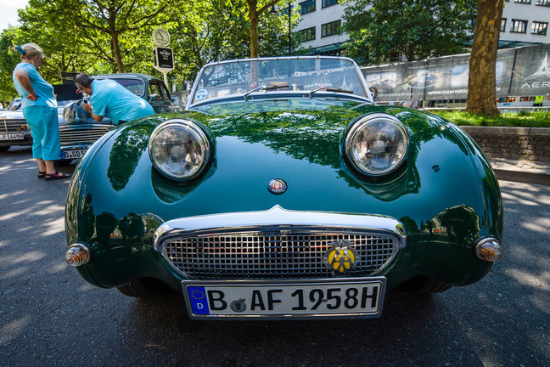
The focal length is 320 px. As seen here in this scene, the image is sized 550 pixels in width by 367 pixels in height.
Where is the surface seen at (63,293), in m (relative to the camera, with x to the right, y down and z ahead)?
(-1.25, 0.65, 1.88)

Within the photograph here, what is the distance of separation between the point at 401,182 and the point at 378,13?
75.7 ft

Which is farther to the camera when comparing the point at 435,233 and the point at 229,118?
the point at 229,118

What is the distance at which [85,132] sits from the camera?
5.02 m

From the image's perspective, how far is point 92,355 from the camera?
138cm

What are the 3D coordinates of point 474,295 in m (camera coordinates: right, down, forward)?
(1.12, 0.63, 1.79)

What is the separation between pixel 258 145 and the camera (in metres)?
1.43

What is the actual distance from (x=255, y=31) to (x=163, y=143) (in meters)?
10.3

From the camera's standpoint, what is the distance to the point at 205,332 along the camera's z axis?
150cm

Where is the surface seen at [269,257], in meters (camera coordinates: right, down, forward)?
(-0.02, 0.27, 1.16)

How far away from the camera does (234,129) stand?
1.55 m

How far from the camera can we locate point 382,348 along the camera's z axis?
1.38 metres

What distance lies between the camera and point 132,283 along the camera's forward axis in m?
1.48

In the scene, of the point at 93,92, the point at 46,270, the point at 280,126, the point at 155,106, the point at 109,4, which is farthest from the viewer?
the point at 109,4

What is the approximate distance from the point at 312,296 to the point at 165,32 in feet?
27.7

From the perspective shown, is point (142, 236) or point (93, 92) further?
point (93, 92)

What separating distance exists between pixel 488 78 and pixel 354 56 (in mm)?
16810

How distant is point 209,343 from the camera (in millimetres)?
1432

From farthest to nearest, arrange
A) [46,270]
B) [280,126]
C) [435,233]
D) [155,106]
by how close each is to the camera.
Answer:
1. [155,106]
2. [46,270]
3. [280,126]
4. [435,233]

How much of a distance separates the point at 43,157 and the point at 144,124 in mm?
3991

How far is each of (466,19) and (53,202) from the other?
76.7 ft

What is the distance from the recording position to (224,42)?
2264 centimetres

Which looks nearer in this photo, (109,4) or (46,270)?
(46,270)
